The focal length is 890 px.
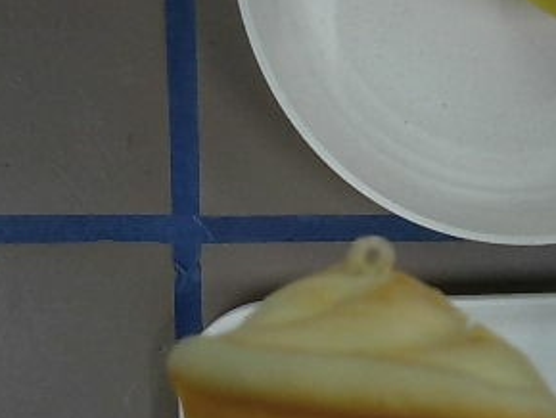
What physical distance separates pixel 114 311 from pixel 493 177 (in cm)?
14.4

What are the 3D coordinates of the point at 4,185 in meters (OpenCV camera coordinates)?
(-0.095, -0.008, 0.313)

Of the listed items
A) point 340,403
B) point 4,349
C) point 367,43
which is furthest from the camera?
point 4,349

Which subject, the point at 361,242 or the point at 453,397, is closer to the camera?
the point at 453,397

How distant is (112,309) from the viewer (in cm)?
32.5

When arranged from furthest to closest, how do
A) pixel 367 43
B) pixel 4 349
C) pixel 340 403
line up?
pixel 4 349, pixel 367 43, pixel 340 403

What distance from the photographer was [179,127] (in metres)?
0.312

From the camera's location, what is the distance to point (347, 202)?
1.055 feet

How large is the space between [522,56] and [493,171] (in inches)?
1.56

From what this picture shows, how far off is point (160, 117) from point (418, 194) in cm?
9.2

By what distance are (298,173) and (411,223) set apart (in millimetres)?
45

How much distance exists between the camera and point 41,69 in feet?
1.002

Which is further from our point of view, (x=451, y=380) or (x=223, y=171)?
(x=223, y=171)

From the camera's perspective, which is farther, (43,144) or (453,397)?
(43,144)

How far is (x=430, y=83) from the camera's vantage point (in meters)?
0.309

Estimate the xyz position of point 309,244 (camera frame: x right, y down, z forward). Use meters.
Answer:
(0.011, 0.013, 0.324)

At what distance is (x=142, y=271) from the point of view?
32.2cm

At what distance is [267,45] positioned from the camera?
285mm

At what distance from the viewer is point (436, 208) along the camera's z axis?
300 mm

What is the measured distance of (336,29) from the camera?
0.302 m

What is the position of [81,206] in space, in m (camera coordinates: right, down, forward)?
(-0.069, -0.001, 0.316)

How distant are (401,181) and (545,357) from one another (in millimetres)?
97
